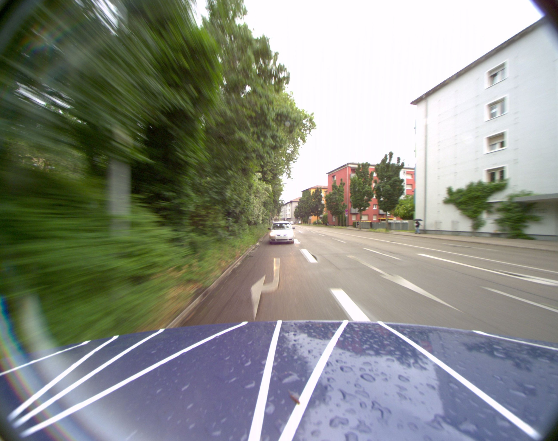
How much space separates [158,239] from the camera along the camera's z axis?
342 centimetres

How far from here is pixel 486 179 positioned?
54.8ft

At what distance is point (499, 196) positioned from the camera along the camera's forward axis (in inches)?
624

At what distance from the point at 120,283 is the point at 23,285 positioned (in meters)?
0.65

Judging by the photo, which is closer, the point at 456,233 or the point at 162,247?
the point at 162,247

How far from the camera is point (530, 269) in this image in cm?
630

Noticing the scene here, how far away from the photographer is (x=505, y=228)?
15.5 metres

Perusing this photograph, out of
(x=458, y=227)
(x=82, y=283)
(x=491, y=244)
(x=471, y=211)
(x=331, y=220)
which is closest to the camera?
(x=82, y=283)

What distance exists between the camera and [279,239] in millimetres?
12784

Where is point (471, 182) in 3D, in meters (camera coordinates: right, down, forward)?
(17.31, -3.65, 17.70)

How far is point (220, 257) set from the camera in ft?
22.7

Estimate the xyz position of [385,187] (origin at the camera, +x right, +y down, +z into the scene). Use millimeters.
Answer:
(13167, -4380, 24374)

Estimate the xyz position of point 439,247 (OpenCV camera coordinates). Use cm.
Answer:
(915, 142, 1125)

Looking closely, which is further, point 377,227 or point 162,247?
point 377,227

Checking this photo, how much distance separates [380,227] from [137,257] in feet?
113

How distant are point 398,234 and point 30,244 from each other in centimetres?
2538

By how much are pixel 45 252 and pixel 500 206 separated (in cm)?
2473

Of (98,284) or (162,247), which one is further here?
(162,247)

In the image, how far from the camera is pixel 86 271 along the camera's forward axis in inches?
76.0

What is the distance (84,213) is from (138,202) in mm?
3008

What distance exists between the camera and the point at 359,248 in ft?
36.1

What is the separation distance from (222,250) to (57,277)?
6.09 metres

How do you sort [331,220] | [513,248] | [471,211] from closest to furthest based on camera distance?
[513,248] → [471,211] → [331,220]
